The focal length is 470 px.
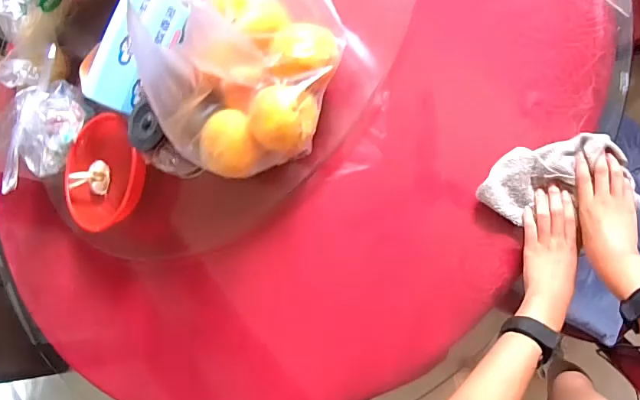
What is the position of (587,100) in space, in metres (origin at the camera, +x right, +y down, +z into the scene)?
(0.324, -0.125, 0.505)

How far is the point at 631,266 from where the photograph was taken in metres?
0.40

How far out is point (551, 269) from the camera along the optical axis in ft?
1.51

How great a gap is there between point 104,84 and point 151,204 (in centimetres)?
21.8

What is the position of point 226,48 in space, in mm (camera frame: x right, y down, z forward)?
(-102, -153, 467)

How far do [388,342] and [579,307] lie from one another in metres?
0.39

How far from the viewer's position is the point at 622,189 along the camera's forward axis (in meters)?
0.45

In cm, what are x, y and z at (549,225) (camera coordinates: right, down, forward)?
(25.3, 3.0, 48.1)

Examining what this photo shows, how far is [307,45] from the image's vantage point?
1.779 feet

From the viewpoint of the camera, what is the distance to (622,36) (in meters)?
0.49

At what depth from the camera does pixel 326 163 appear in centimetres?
62.5

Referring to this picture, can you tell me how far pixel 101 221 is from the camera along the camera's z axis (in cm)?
69.6

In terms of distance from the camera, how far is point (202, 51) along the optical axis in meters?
0.46

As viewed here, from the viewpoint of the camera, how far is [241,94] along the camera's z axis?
22.15 inches
